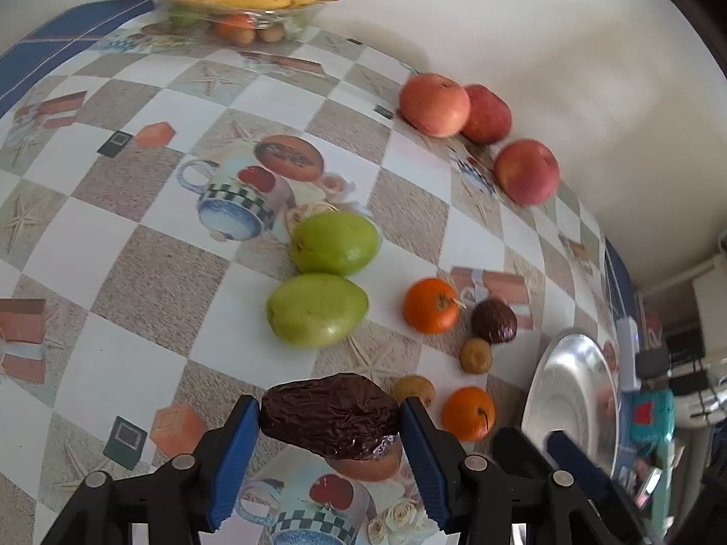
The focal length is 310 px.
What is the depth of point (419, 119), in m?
0.239
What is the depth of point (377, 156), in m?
0.221
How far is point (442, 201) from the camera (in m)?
0.228
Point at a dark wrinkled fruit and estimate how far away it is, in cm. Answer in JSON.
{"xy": [493, 322], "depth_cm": 19.0}
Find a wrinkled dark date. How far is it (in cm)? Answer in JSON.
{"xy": [341, 417], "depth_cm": 10.7}
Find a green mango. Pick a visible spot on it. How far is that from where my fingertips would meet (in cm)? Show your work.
Where the fingertips would meet: pixel (324, 400), depth ≈ 13.1 cm
Green mango: pixel (313, 308), depth ≈ 14.2 cm
Forward = object depth − fingertip depth = 14.2 − 13.1 = 1.1 cm
Right of the fingertips ≈ -0.5 cm
Down from the fingertips ≈ -3.9 cm
Total distance = √(forward² + right² + down²) = √(1.1² + (-0.5)² + (-3.9)²) = 4.1 cm
